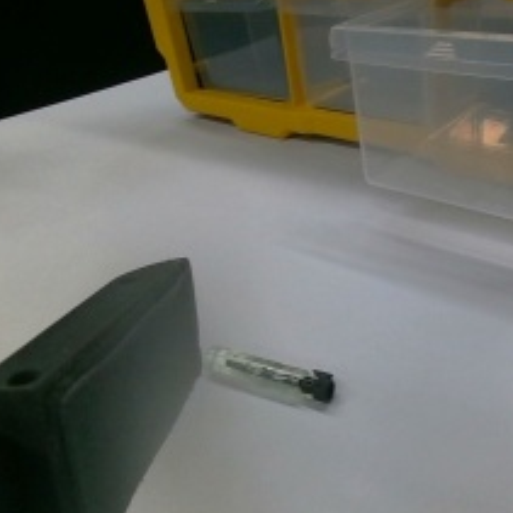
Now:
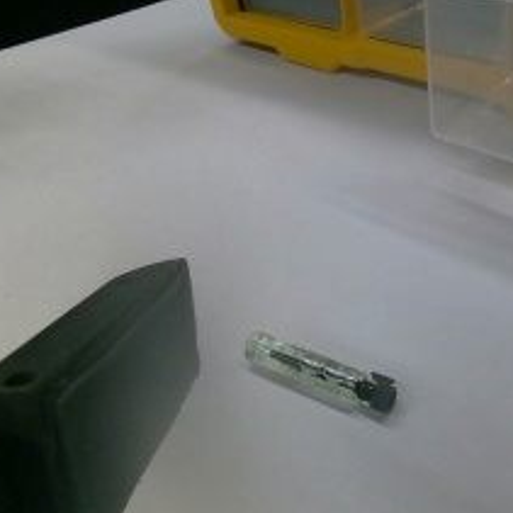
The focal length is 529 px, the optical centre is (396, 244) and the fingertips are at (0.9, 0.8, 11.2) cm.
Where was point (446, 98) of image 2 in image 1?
[378, 153]
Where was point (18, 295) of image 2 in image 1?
out of view
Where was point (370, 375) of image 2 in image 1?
[312, 372]
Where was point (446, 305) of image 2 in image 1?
[379, 317]
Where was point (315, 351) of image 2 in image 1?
[264, 357]
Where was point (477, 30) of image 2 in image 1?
[404, 97]
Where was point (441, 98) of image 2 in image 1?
[373, 152]
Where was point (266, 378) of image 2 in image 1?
[222, 383]
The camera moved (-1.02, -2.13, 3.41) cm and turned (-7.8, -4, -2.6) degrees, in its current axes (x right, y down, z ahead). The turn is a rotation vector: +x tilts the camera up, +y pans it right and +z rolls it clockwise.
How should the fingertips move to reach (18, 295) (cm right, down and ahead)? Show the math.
Same point in image 1: out of view, so can't triangulate
Depth ≈ 20.9 cm
Right of the camera ≈ -15.1 cm
Down from the camera ≈ 2.0 cm
Offset = (right, down, depth) - fingertips = (-15.1, 2.0, 20.9) - (0.9, 0.8, 11.2) = (-16.0, 1.2, 9.7) cm
Would closing now pinch that exact spot? no
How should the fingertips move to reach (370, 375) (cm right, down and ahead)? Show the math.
Same point in image 1: (312, 372)
Lens distortion: small
Corrected for the turn = (312, 372) rotated by (7.8, 4, 2.6) degrees = (347, 294)
Shift in y = 294 - 375 = -81 px
Pixels from centre = 294 - 244 = 50 px
Depth = (focal length × move down - pixels from centre × move ahead) / shift = (529 × (-2.13) - 50 × 3.41) / (-81) = (-1126.77 - 170.5) / (-81) = -1297.27 / (-81) = 16.0 cm
Right of the camera = (x - centre x) × depth / focal length = (370 - 396) × 16.0 / 529 = -0.8 cm
Down from the camera = (y - centre y) × depth / focal length = (375 - 244) × 16.0 / 529 = 4.0 cm
Offset = (right, down, depth) - fingertips = (-0.8, 4.0, 16.0) - (0.9, 0.8, 11.2) = (-1.7, 3.2, 4.8) cm
Would closing now pinch that exact spot? no
